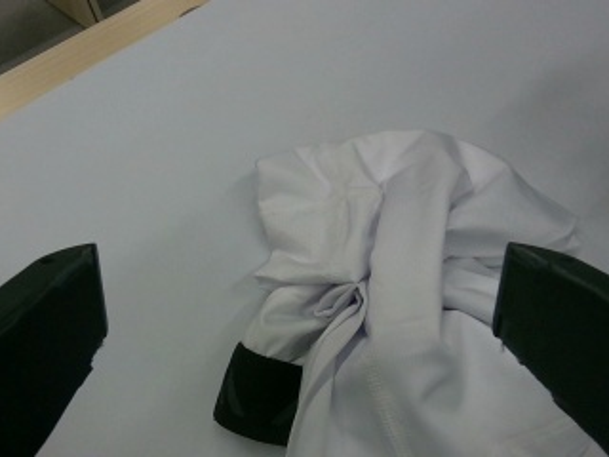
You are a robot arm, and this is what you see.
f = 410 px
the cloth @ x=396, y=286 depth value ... 18 centimetres.
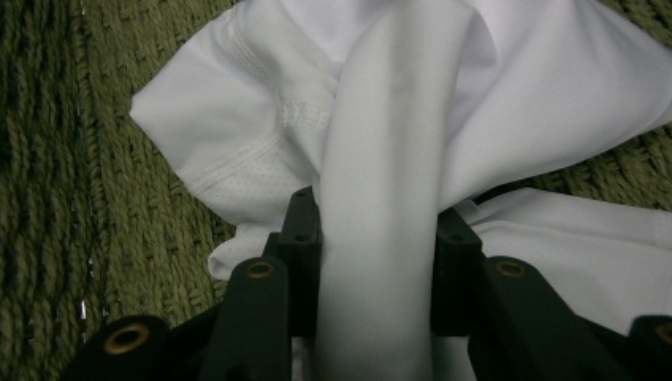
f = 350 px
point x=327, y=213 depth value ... 8 centimetres.
